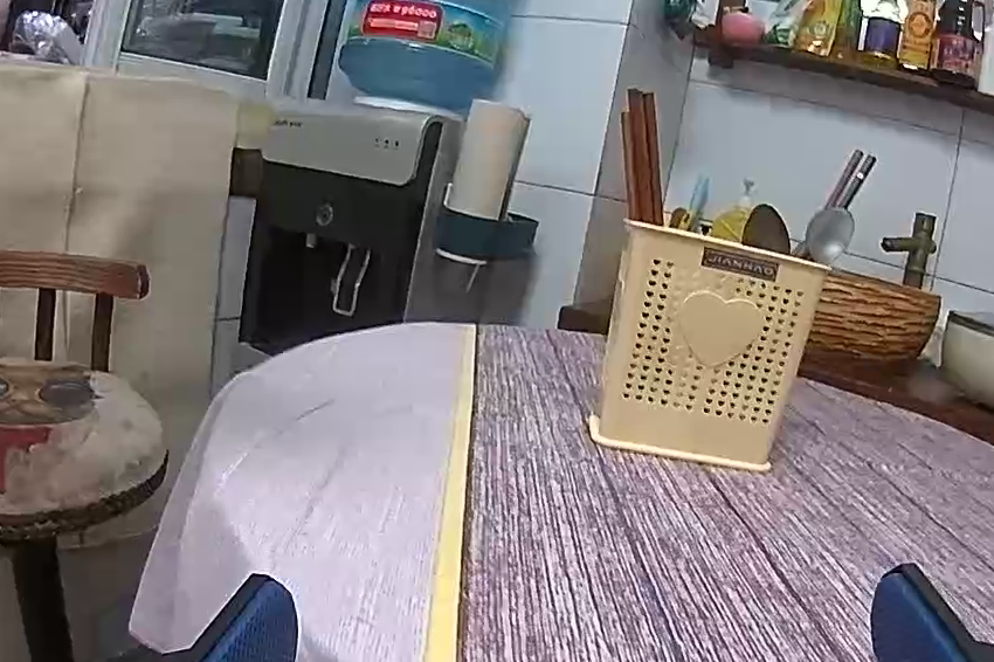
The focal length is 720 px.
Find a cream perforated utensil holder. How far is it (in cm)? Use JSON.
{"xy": [709, 328], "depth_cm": 47.0}
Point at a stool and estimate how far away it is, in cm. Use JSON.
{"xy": [33, 449], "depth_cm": 46.7}
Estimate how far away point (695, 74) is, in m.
1.423
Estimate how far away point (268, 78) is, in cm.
105.2
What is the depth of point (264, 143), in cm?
101.3
